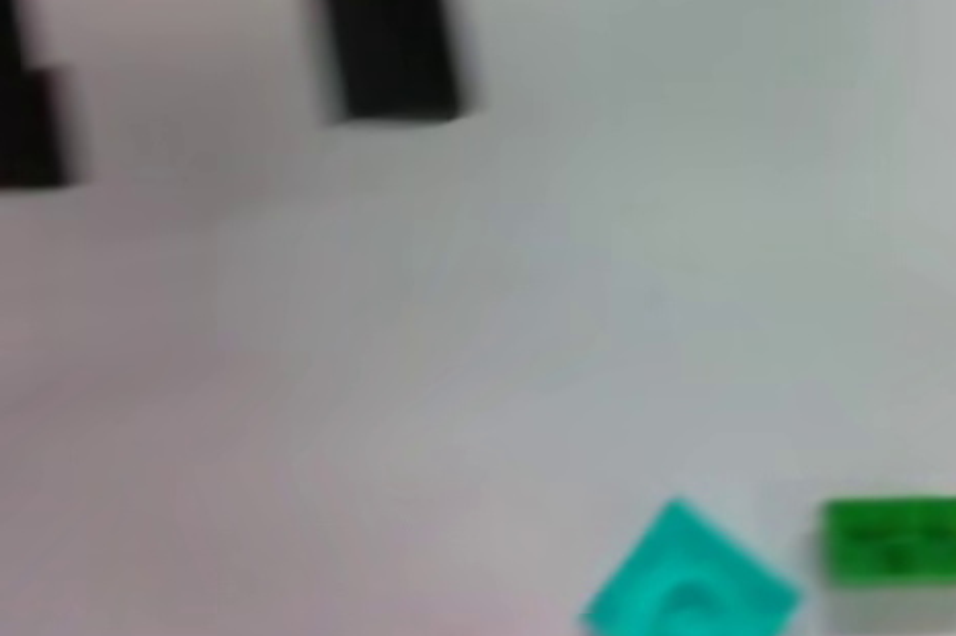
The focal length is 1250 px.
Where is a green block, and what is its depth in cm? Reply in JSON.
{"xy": [899, 542], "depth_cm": 24.8}
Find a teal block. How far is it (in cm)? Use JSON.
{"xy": [688, 608], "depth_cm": 24.6}
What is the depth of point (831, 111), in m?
0.306
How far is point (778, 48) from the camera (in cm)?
31.4
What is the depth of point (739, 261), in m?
0.288
